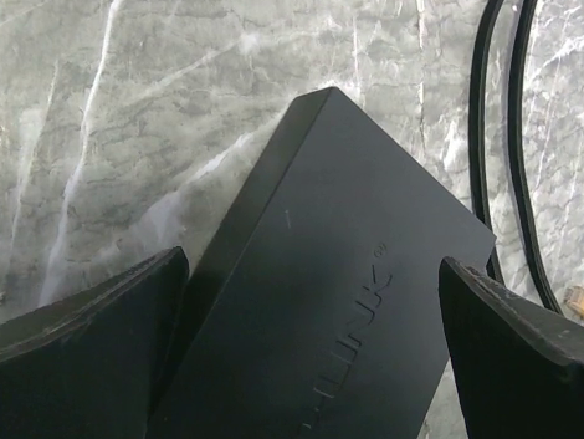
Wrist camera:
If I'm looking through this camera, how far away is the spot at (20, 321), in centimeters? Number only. 9.6
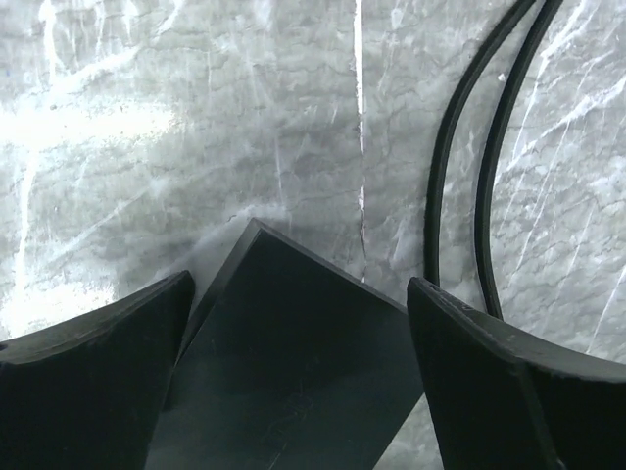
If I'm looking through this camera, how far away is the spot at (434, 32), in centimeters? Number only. 15.9
